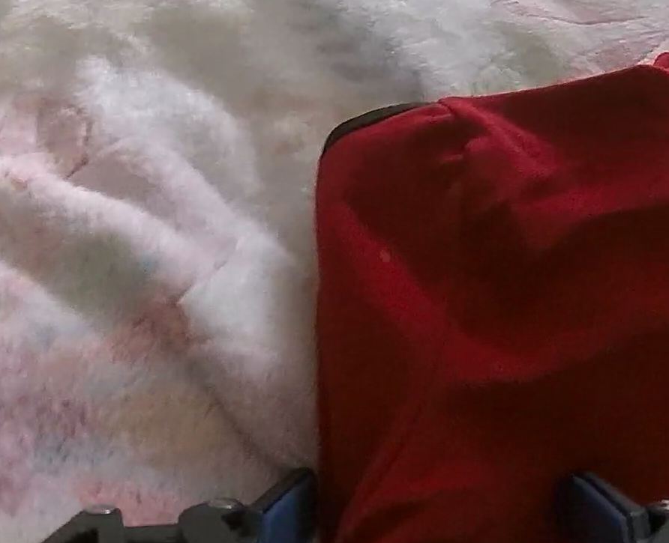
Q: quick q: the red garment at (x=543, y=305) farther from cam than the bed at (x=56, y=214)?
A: no
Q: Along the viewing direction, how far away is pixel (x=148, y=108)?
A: approximately 26.7 cm
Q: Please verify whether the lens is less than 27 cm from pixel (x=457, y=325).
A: yes
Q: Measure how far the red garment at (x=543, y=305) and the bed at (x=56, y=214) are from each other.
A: approximately 18.5 cm
